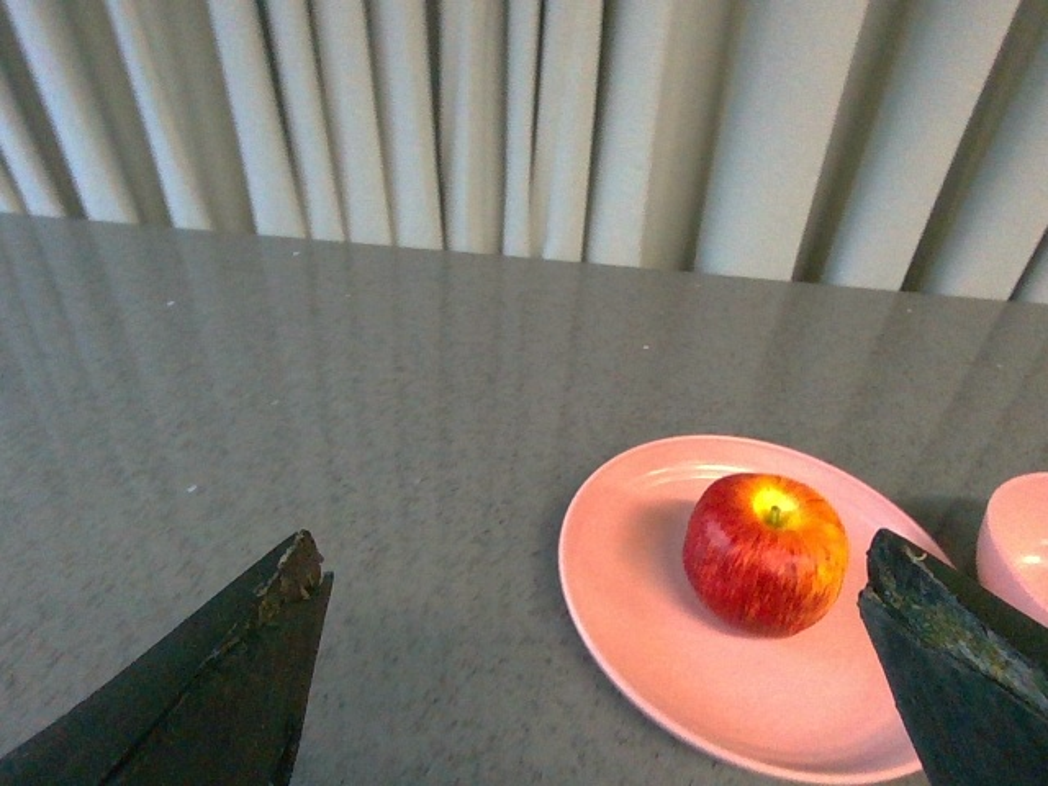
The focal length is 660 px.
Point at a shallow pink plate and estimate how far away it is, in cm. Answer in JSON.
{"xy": [798, 708], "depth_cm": 27.9}
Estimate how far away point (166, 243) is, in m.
0.640
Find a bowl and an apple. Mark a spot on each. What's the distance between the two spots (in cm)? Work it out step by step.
Bowl: pixel (1009, 569), depth ≈ 28.3 cm
Apple: pixel (765, 541), depth ≈ 27.4 cm
Difference in the image plane ≈ 11.2 cm
Depth difference = 28.3 − 27.4 = 0.9 cm
Total distance = √(difference in the image plane² + depth difference²) = √(11.2² + 0.9²) = 11.2 cm
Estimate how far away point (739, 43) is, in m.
0.548
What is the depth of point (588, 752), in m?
0.264
